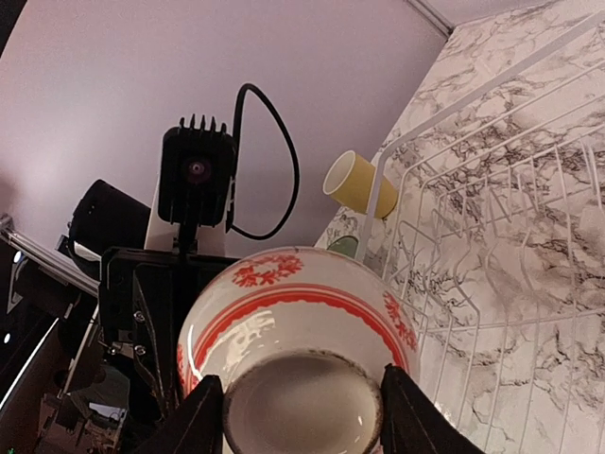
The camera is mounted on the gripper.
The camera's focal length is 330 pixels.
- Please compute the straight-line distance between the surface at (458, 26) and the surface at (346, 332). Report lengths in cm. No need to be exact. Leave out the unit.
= 76
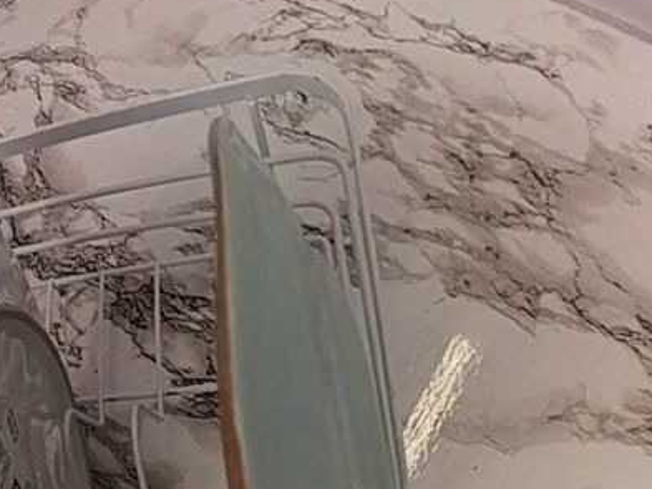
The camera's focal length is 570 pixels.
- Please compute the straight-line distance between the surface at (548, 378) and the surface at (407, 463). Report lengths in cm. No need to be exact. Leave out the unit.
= 8
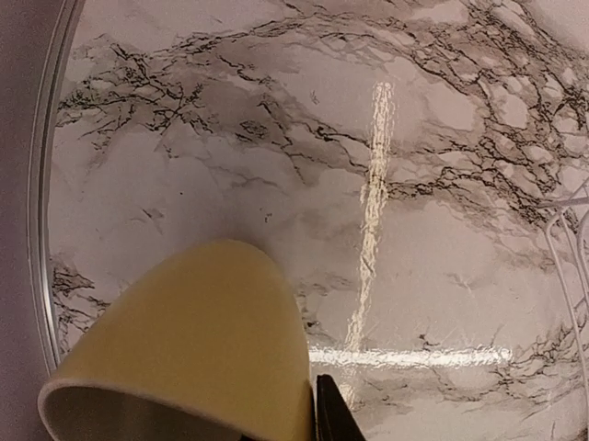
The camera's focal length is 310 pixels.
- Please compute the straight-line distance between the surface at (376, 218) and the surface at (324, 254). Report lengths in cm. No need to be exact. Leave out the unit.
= 3
